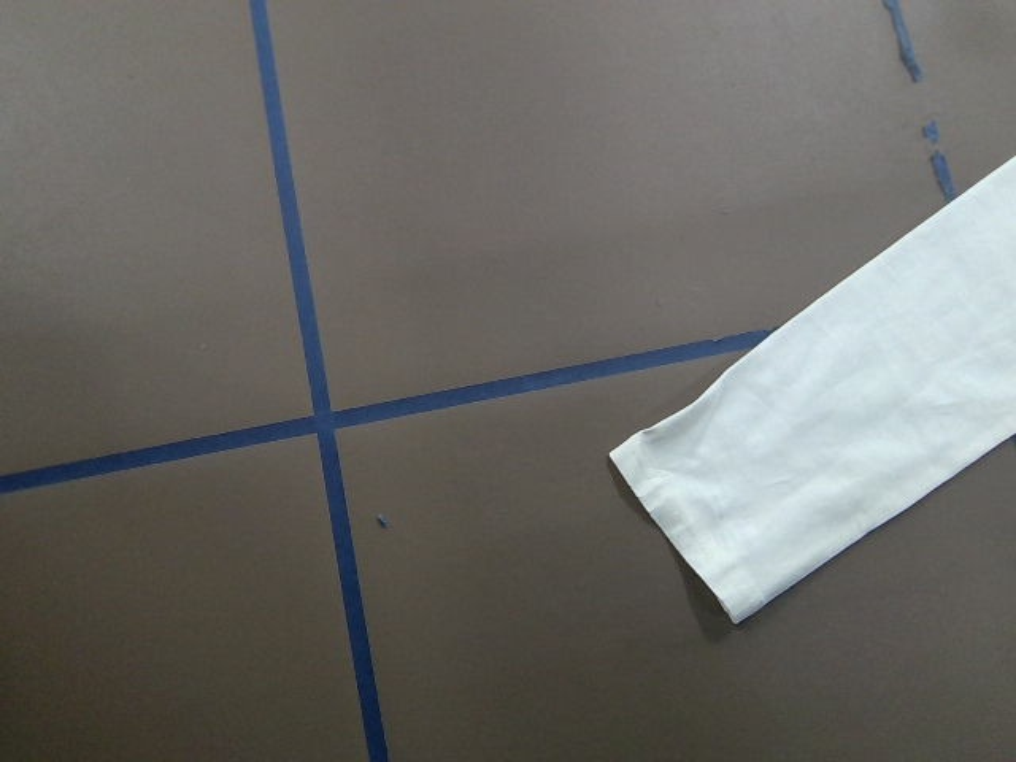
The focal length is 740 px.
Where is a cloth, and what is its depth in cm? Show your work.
Position in the image: (880, 392)
Edge pixels: (810, 306), (938, 483)
Span in pixels = √((938 − 810)² + (483 − 306)²) = 218 px
Real span ≈ 12.6 cm
Depth = focal length × real span / span in pixels = 740 × 12.6 / 218 = 42.8 cm
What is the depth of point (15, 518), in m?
0.403
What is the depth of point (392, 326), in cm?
42.9
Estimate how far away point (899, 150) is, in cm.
46.1
